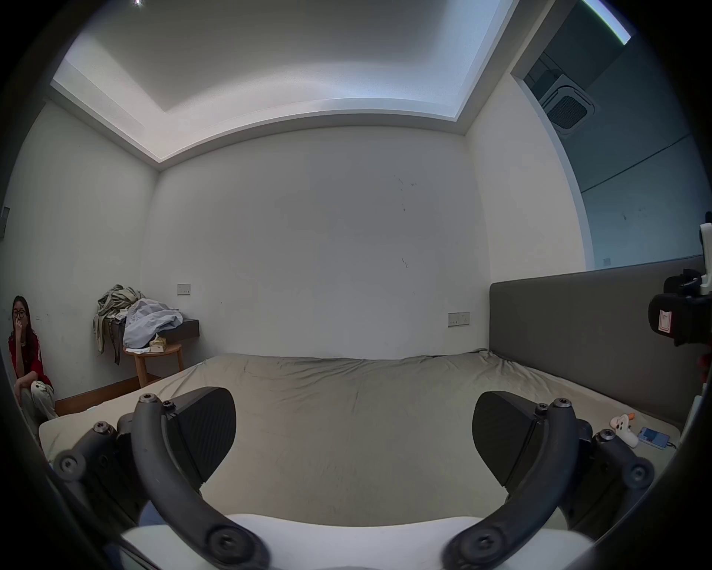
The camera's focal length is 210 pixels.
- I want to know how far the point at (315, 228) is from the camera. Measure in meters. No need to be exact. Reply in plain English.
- Around 1.4 m.
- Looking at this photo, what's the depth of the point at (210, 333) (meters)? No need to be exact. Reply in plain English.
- The camera is 1.4 m from the point at (210, 333).
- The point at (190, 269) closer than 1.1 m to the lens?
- no
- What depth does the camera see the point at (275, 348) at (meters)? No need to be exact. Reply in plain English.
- Depth: 1.4 m.
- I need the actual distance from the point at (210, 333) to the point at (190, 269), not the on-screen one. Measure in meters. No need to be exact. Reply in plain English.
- Around 0.6 m, point to point.
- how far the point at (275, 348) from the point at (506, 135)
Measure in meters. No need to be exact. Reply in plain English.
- I'd say 2.2 m.
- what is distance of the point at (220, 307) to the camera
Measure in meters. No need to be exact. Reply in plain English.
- It's about 1.4 m away.
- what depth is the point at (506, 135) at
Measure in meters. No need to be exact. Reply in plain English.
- Looks like 0.9 m.
